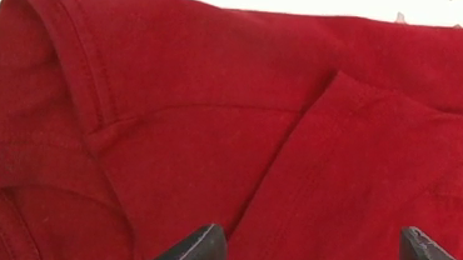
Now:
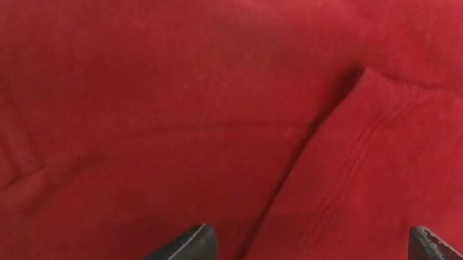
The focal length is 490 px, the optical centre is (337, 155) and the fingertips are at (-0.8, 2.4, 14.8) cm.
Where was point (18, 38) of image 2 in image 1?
[113, 33]
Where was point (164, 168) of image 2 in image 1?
[195, 132]
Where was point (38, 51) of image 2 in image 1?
[123, 43]
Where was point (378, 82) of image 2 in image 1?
[348, 83]
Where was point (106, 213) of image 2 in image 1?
[154, 159]
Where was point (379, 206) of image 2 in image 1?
[350, 174]
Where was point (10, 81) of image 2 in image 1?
[106, 59]
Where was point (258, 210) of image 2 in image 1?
[259, 170]
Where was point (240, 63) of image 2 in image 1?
[251, 63]
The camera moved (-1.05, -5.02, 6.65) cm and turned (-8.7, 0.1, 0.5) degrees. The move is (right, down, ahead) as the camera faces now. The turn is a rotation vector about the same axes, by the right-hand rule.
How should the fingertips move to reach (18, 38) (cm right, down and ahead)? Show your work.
In image 1: (113, 33)
Lens distortion: small
Corrected for the turn = (113, 33) rotated by (8.7, -0.1, -0.5) degrees = (99, -48)
Shift in y = -48 − 38 = -86 px
Pixels from centre = -48 − 155 = -203 px
Depth = (focal length × move down − pixels from centre × move ahead) / shift = (490 × (-5.02) − (-203) × 6.65) / (-86) = (-2459.8 − (-1349.95)) / (-86) = -1109.85 / (-86) = 12.9 cm
Right of the camera = (x − centre x) × depth / focal length = (18 − 337) × 12.9 / 490 = -8.4 cm
Down from the camera = (y − centre y) × depth / focal length = (38 − 155) × 12.9 / 490 = -3.1 cm
Offset = (right, down, depth) − fingertips = (-8.4, -3.1, 12.9) − (-0.8, 2.4, 14.8) = (-7.6, -5.5, -1.9) cm
Is that point where the fingertips would close? no
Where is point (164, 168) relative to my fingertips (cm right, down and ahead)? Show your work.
In image 1: (195, 132)
Lens distortion: small
Corrected for the turn = (195, 132) rotated by (8.7, -0.1, -0.5) degrees = (191, 58)
Shift in y = 58 − 168 = -110 px
Pixels from centre = 58 − 155 = -97 px
Depth = (focal length × move down − pixels from centre × move ahead) / shift = (490 × (-5.02) − (-97) × 6.65) / (-110) = (-2459.8 − (-645.05)) / (-110) = -1814.75 / (-110) = 16.5 cm
Right of the camera = (x − centre x) × depth / focal length = (164 − 337) × 16.5 / 490 = -5.8 cm
Down from the camera = (y − centre y) × depth / focal length = (168 − 155) × 16.5 / 490 = 0.4 cm
Offset = (right, down, depth) − fingertips = (-5.8, 0.4, 16.5) − (-0.8, 2.4, 14.8) = (-5.0, -2.0, 1.7) cm
Is that point where the fingertips would close? no
